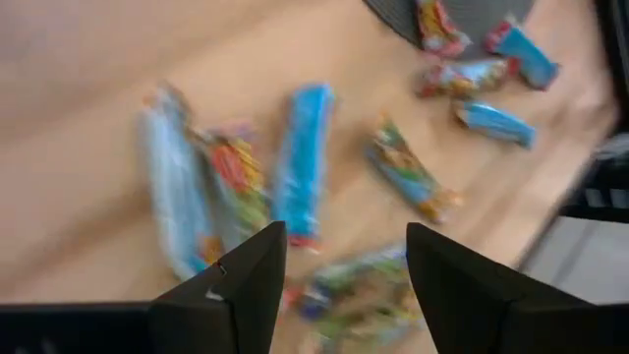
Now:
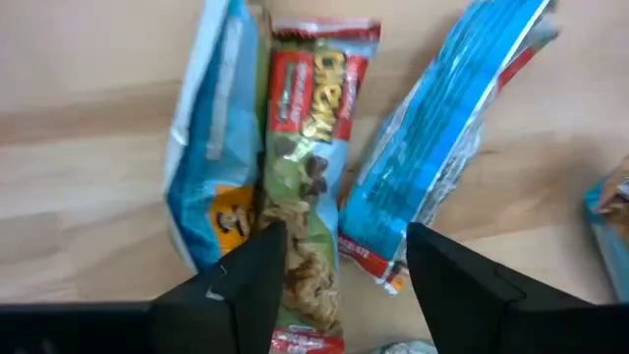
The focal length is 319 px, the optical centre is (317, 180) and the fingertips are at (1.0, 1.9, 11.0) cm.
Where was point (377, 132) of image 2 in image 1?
[274, 168]
